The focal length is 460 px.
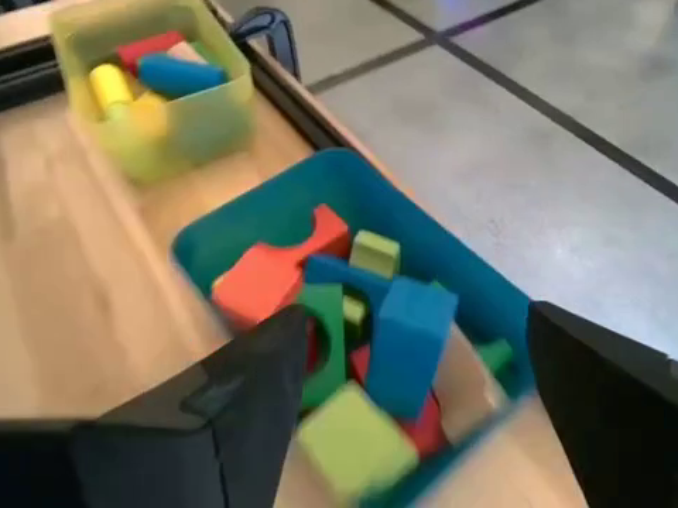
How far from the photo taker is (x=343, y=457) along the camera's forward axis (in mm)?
171

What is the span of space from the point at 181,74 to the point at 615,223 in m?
1.435

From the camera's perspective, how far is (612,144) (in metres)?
1.610

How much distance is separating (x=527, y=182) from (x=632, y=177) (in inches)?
14.56

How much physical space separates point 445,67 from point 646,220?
103.9 centimetres

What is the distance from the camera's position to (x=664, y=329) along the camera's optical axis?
46.43 inches

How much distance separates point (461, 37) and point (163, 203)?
6.862 ft

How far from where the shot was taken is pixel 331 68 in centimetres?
199.2

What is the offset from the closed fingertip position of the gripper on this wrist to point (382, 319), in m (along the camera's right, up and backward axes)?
(-0.001, -0.008, -0.078)

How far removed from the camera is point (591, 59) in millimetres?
1938

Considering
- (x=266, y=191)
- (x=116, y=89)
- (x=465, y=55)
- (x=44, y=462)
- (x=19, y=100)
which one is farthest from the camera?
(x=465, y=55)

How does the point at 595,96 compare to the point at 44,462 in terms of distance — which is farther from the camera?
the point at 595,96

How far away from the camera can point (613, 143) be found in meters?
1.616

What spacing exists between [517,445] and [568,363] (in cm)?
18.8

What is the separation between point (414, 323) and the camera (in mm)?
182

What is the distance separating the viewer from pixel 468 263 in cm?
24.6

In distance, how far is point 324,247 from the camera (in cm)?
29.7

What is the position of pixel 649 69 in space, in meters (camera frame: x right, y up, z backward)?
(1.339, 0.797, -1.870)

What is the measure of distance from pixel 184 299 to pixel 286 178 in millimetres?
109

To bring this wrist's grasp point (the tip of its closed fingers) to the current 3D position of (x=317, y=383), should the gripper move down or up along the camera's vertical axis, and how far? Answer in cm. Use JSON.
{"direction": "down", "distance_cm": 4.2}

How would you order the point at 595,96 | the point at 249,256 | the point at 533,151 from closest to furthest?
the point at 249,256 → the point at 533,151 → the point at 595,96

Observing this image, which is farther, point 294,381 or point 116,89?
point 116,89

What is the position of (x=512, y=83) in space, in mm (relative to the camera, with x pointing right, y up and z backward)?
(721, 709, -1854)

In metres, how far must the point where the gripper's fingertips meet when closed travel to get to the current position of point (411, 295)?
0.084

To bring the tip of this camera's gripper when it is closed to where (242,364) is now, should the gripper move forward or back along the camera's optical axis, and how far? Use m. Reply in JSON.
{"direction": "back", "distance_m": 0.033}

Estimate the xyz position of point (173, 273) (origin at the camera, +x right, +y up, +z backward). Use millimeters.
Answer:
(-116, -14, -331)
